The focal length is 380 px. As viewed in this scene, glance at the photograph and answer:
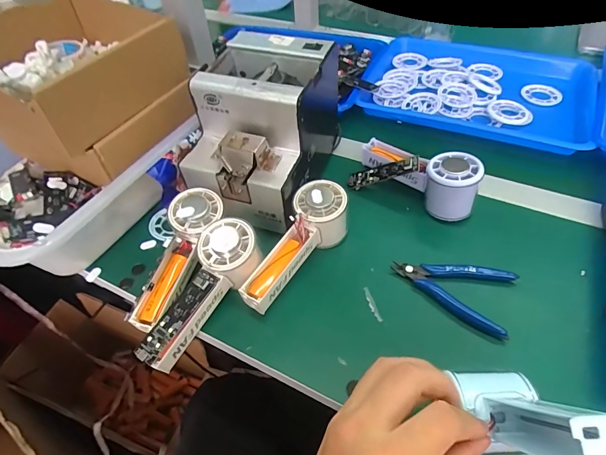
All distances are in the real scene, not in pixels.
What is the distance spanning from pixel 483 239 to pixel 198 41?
1.473ft

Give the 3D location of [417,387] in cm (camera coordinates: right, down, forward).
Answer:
(6.9, 9.7, 23.1)

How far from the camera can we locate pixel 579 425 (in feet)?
0.56

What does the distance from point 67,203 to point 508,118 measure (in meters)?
0.58

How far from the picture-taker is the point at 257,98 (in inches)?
14.73

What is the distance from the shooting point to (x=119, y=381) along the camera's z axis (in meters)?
1.03

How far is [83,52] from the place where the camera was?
1.520 feet

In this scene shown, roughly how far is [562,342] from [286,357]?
0.26 meters

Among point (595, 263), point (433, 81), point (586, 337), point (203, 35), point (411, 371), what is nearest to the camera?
point (411, 371)

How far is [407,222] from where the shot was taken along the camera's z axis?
449 mm

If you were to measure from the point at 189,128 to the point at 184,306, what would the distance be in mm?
209

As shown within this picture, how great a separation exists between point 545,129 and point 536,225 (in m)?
0.19

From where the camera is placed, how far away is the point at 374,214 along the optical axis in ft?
1.49

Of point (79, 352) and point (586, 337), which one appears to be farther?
point (79, 352)

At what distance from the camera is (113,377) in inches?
40.90

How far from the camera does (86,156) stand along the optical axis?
0.39m

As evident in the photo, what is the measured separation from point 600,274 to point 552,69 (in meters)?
0.42

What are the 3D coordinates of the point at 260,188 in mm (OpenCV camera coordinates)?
(-44, -41, 396)

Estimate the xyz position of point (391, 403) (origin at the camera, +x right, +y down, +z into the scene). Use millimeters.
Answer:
(52, 104, 224)

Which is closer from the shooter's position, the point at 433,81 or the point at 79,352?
the point at 433,81

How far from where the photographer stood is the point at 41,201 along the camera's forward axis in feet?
1.35

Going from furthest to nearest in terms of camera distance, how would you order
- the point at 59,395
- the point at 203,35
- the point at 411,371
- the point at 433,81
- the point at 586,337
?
the point at 59,395 → the point at 433,81 → the point at 203,35 → the point at 586,337 → the point at 411,371

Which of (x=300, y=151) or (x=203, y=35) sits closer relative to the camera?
(x=300, y=151)
